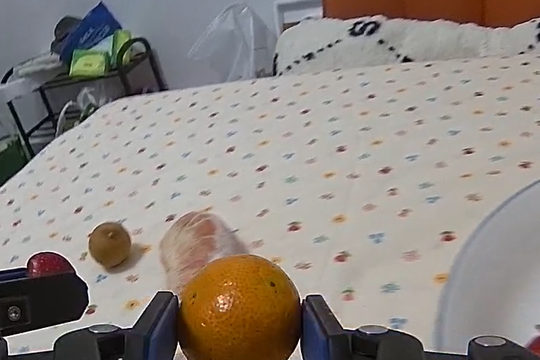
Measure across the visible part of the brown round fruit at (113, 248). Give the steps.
Actual span ≈ 2.7 cm
Opposite edges: (94, 229), (125, 260)
Apparent span = sqrt((125 - 94)^2 + (260 - 229)^2) = 44 px
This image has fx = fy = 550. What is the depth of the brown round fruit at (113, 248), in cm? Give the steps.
Depth = focal length * actual span / apparent span = 550 * 2.7 / 44 = 33.8 cm
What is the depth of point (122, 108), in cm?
57.0
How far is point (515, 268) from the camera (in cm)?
20.0
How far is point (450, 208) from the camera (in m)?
0.281
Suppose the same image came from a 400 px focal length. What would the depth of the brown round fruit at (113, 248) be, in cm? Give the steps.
Depth = focal length * actual span / apparent span = 400 * 2.7 / 44 = 24.5 cm
